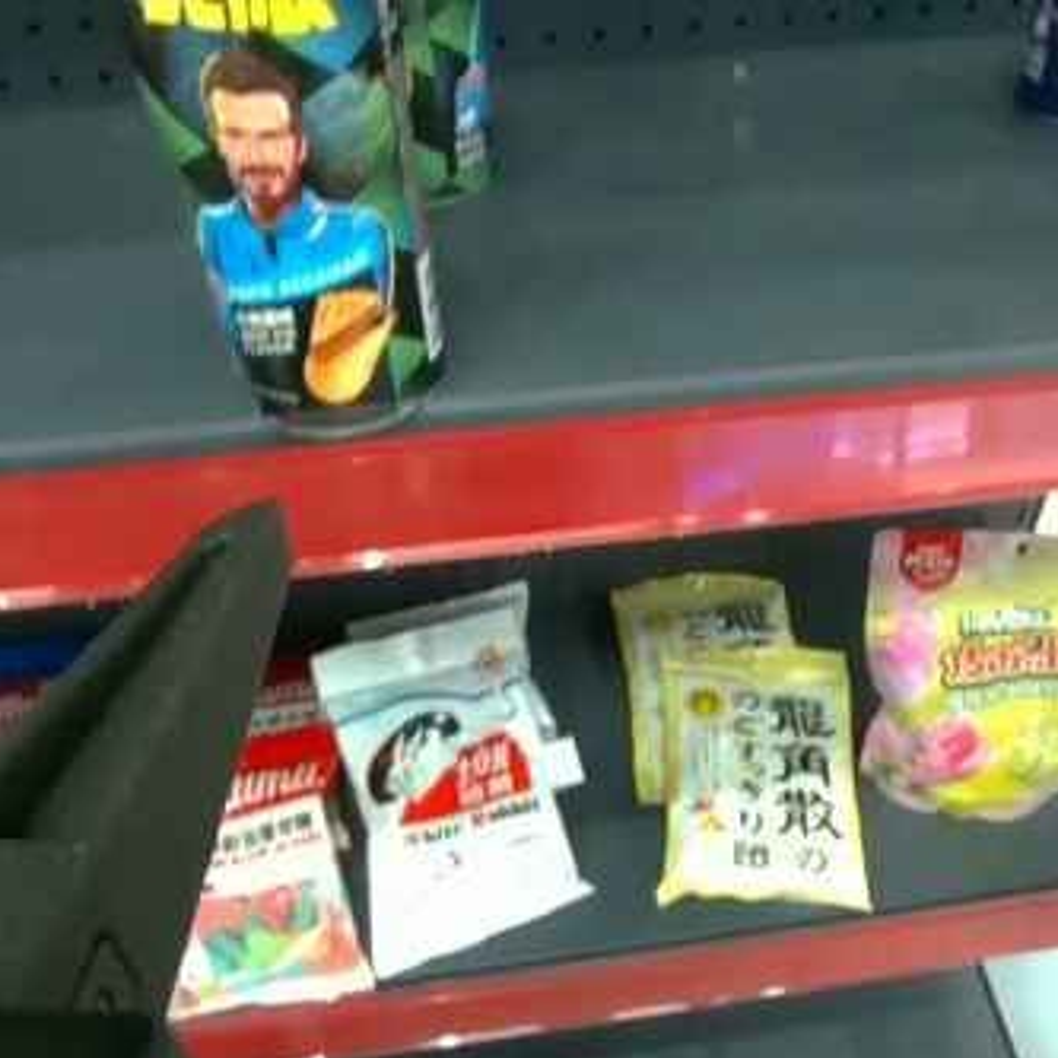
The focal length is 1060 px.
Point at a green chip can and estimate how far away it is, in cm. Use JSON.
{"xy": [271, 74], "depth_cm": 24.7}
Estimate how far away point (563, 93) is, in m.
0.51
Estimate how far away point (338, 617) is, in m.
0.80
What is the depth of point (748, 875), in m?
0.65
